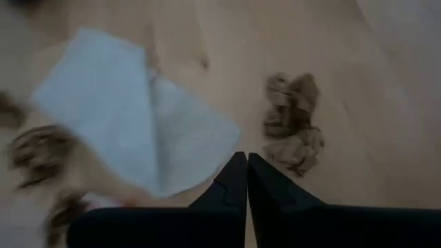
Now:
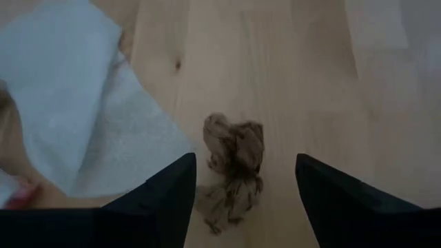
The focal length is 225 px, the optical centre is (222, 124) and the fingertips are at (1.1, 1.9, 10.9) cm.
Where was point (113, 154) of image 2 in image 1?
[179, 155]
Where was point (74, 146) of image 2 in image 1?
[147, 157]
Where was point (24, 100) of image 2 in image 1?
[89, 134]
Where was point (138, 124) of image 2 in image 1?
[191, 124]
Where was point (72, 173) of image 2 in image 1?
[155, 177]
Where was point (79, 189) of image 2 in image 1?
[163, 188]
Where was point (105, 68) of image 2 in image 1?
[144, 86]
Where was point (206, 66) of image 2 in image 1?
[230, 56]
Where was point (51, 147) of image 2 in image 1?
[130, 163]
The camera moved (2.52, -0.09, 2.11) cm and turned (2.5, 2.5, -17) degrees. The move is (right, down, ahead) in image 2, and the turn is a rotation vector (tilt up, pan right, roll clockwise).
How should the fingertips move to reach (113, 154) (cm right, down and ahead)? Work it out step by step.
Match in image 1: (179, 155)
Lens distortion: small
With the camera's turn undone = (179, 155) rotated by (-2.5, -2.5, 17) degrees = (160, 150)
Shift in x = 160 - 113 = 47 px
Pixels from centre = 160 - 222 = -62 px
Depth = (focal length · move right - pixels from centre · move ahead) / shift = (225 · 2.52 - (-62) · 2.11) / 47 = (567 - (-130.82)) / 47 = 697.82 / 47 = 14.8 cm
Right of the camera = (x - centre x) · depth / focal length = (113 - 222) · 14.8 / 225 = -7.2 cm
Down from the camera = (y - centre y) · depth / focal length = (154 - 124) · 14.8 / 225 = 2.0 cm
Offset = (right, down, depth) - fingertips = (-7.2, 2.0, 14.8) - (1.1, 1.9, 10.9) = (-8.3, 0.1, 3.9) cm
Would closing now pinch that exact spot? no
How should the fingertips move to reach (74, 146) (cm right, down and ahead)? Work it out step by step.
Match in image 1: (147, 157)
Lens distortion: small
With the camera's turn undone = (147, 157) rotated by (-2.5, -2.5, 17) degrees = (128, 142)
Shift in x = 128 - 74 = 54 px
Pixels from centre = 128 - 222 = -94 px
Depth = (focal length · move right - pixels from centre · move ahead) / shift = (225 · 2.52 - (-94) · 2.11) / 54 = (567 - (-198.34)) / 54 = 765.34 / 54 = 14.2 cm
Right of the camera ≈ -9.5 cm
Down from the camera ≈ 1.4 cm
Offset = (right, down, depth) - fingertips = (-9.5, 1.4, 14.2) - (1.1, 1.9, 10.9) = (-10.6, -0.5, 3.3) cm
Would closing now pinch that exact spot? no
